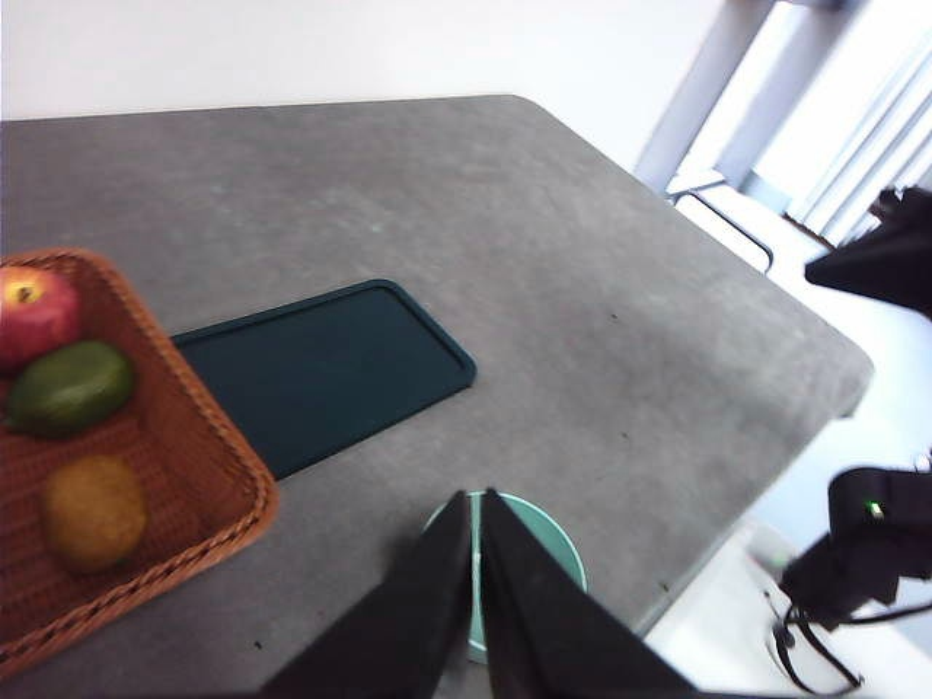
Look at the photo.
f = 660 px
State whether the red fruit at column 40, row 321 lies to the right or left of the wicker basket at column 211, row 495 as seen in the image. left
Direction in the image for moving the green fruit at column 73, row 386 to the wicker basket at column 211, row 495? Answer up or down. down
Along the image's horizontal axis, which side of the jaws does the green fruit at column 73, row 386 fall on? left
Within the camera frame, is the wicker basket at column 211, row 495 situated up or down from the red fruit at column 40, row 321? down
